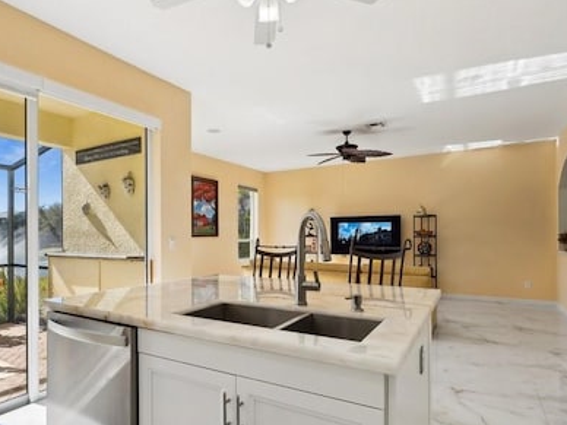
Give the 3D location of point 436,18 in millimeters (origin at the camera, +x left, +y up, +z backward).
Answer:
(-993, 1295, -2923)

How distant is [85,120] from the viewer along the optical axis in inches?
131

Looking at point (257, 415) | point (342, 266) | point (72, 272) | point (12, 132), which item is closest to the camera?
point (257, 415)

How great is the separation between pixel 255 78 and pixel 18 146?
212cm

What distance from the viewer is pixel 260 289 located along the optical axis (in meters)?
2.17

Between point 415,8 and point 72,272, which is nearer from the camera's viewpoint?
point 415,8

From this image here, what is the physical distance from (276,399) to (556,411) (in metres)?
2.59

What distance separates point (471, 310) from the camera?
6.38 meters

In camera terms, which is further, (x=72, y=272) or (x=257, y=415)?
(x=72, y=272)

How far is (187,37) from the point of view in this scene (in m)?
2.94

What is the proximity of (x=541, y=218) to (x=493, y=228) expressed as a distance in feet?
2.17

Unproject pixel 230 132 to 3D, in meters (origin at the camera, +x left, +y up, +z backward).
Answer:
(0.80, 1.13, -5.66)

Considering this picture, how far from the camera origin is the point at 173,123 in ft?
12.6

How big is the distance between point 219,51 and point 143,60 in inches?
26.0

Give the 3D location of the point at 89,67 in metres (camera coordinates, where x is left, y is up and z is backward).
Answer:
(1.51, 1.12, -2.96)

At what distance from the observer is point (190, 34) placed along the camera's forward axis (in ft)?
9.53

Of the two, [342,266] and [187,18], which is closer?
[187,18]

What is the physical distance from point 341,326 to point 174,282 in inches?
47.2

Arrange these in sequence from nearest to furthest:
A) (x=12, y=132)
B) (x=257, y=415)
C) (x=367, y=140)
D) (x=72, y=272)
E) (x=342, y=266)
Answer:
(x=257, y=415)
(x=12, y=132)
(x=72, y=272)
(x=342, y=266)
(x=367, y=140)

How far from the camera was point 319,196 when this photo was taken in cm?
868

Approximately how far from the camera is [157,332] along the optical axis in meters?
1.40

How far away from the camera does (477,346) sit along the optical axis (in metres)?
4.37

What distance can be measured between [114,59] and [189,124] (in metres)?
1.03
